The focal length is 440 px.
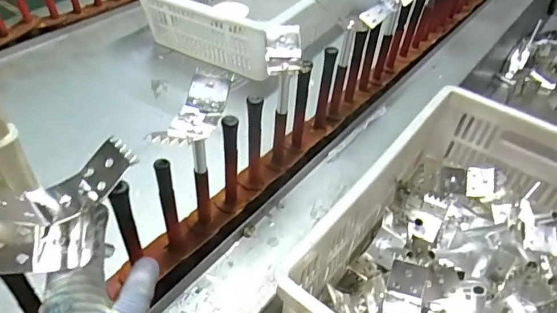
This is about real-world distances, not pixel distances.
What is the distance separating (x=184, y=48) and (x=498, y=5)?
75.9 centimetres

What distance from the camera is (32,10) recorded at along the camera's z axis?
90.1cm

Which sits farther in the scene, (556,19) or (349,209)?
(556,19)

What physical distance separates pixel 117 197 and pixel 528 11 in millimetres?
1139

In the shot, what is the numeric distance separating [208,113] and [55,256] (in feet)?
0.656

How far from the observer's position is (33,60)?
2.774 feet

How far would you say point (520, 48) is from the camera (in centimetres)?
113.5

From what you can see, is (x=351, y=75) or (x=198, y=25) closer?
(x=351, y=75)

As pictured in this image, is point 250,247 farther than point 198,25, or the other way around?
point 198,25

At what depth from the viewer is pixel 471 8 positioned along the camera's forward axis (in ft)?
3.397

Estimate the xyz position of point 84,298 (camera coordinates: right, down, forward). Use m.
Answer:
(-0.149, 0.109, 0.335)

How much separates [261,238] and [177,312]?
0.140 meters

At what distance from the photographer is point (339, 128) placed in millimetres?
735

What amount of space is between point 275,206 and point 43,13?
68.1 centimetres

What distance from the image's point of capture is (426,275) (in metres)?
0.544

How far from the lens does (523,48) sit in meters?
1.135

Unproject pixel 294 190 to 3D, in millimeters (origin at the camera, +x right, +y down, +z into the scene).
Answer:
(24, 50, 643)

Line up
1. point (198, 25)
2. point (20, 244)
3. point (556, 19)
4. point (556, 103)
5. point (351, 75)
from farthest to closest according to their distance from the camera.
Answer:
point (556, 19), point (556, 103), point (198, 25), point (351, 75), point (20, 244)

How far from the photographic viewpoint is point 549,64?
1156mm

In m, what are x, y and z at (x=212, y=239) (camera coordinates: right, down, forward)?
(-0.084, 0.107, 0.558)

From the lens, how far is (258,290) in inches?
20.59

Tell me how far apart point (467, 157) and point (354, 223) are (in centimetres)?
29.3

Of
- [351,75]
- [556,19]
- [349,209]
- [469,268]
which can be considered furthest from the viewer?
[556,19]
